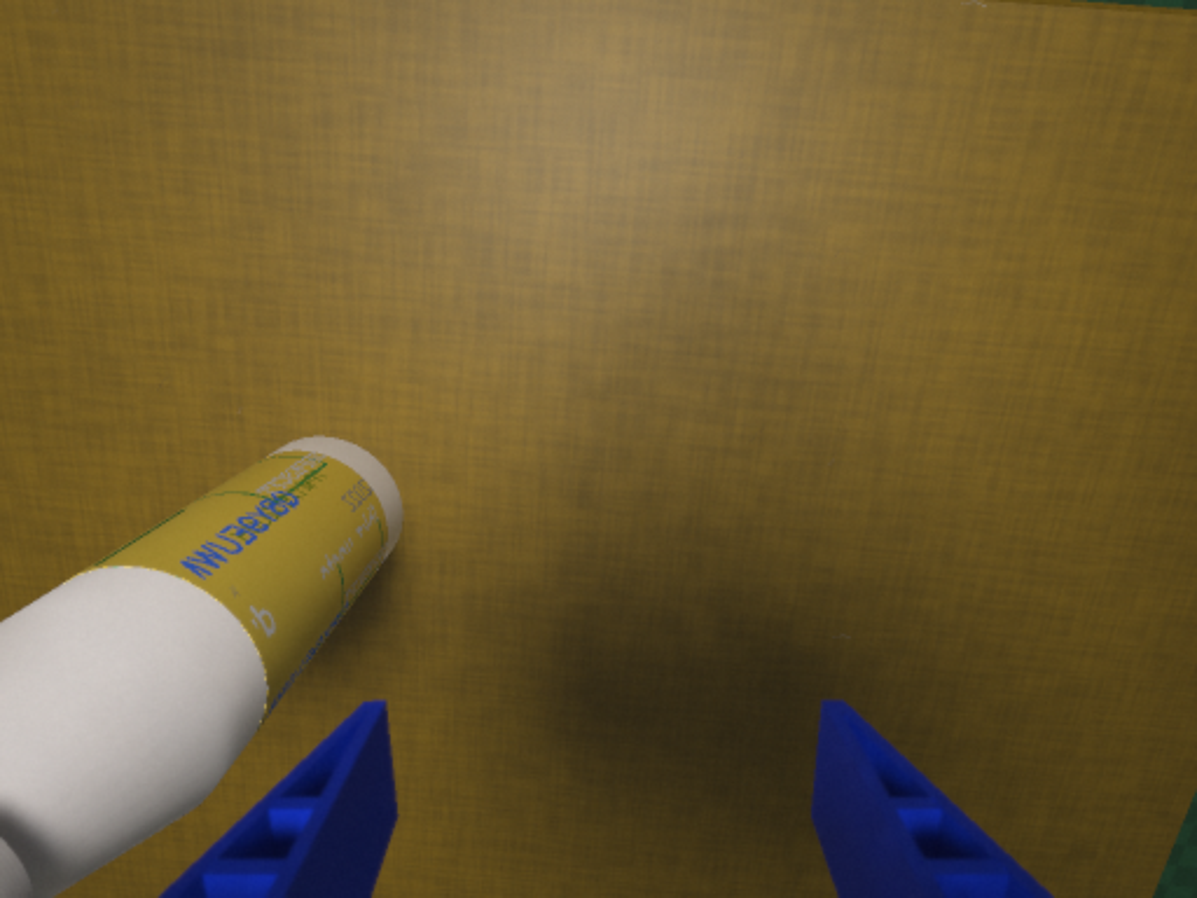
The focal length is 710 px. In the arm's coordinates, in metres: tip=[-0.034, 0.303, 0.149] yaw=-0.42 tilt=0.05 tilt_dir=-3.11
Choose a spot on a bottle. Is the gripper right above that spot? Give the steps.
Bottle: at (176, 655)
Going straight down, the gripper lands at: (620, 444)
Gap right in the picture ~ -0.076 m
Gap up in the picture ~ -0.007 m
Picture right, in the arm's axes = (cos(yaw), sin(yaw)) = (cos(-0.42), sin(-0.42)) = (0.913, -0.408)
Picture up, in the arm's axes = (-sin(yaw), cos(yaw)) = (0.408, 0.913)
Move = gap right * picture right + gap up * picture up = -0.076 * (0.913, -0.408) + (-0.007) * (0.408, 0.913) = (-0.072, 0.025) m
Target = tip + move = (-0.034, 0.303) + (-0.072, 0.025) = (-0.106, 0.328) m
Length of the move = sqrt((-0.072)**2 + 0.025**2) = 0.076 m
Lined up (within 0.02 m)? 0.076 >= 0.02, so no
